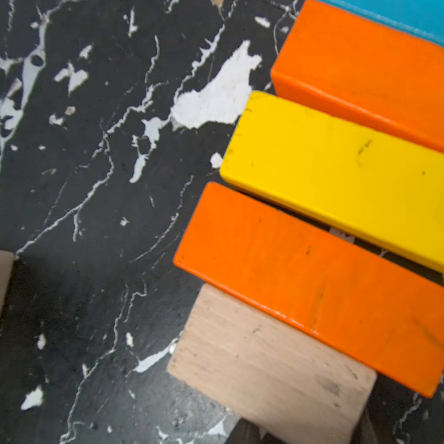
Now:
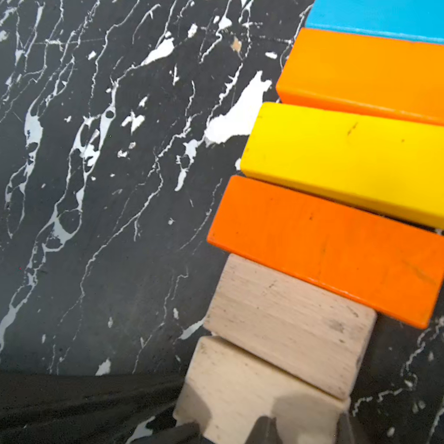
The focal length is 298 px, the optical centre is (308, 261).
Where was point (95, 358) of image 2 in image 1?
[21, 385]
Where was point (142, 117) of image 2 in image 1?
[85, 74]
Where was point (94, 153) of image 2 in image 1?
[15, 113]
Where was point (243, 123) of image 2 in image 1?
[222, 106]
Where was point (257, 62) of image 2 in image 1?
[244, 27]
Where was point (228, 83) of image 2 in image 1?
[205, 49]
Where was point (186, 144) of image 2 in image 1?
[146, 122]
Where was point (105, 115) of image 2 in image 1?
[30, 60]
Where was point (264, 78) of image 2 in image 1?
[252, 51]
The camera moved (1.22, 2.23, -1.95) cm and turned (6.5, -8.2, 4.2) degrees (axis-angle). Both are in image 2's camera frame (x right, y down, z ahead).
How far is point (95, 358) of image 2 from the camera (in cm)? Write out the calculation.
Match in image 1: (21, 385)
Lens distortion: small, but non-square pixels can throw off triangulation
Depth by eye ≈ 14.2 cm
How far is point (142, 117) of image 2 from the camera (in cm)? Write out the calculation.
Match in image 1: (85, 74)
Lens distortion: small, but non-square pixels can throw off triangulation
Depth by eye ≈ 16.6 cm
